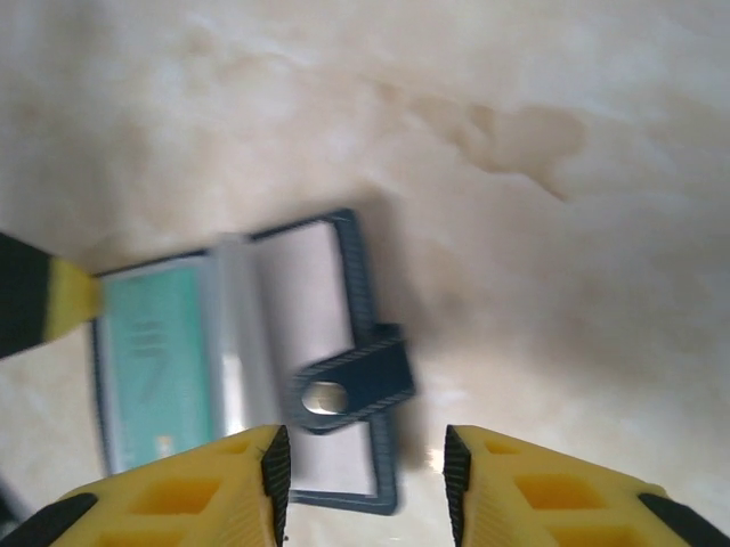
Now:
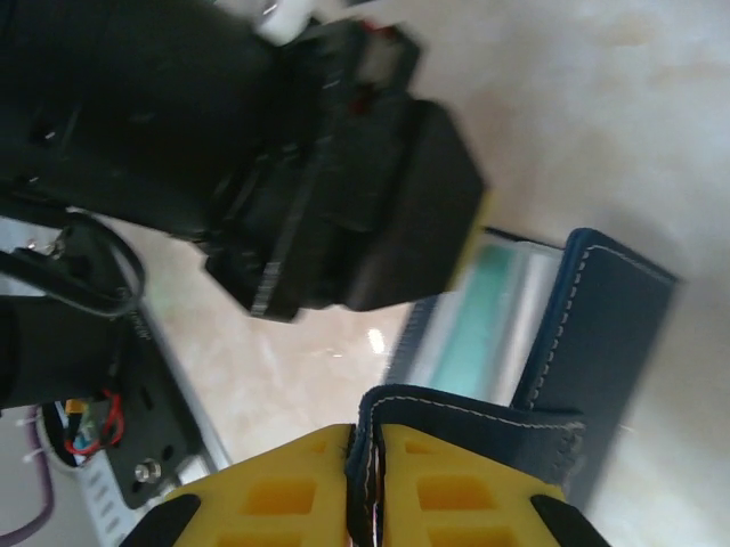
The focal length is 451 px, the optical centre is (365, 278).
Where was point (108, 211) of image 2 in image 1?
moved
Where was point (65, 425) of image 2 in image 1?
out of view
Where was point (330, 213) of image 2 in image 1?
out of view
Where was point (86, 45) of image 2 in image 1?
out of view
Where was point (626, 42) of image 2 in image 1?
[197, 54]
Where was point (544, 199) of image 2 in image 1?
[181, 192]
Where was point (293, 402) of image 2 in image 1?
[66, 435]
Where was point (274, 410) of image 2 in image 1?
[54, 449]
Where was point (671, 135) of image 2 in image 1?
[240, 115]
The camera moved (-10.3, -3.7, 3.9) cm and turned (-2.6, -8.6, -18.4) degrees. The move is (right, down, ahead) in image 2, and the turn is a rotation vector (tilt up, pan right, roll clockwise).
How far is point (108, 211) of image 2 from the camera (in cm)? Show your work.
Same point in image 1: it moved, so can't triangulate
Depth by eye ~ 9.3 cm
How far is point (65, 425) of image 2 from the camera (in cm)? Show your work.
Same point in image 1: out of view, so can't triangulate
Depth by eye ~ 31.2 cm
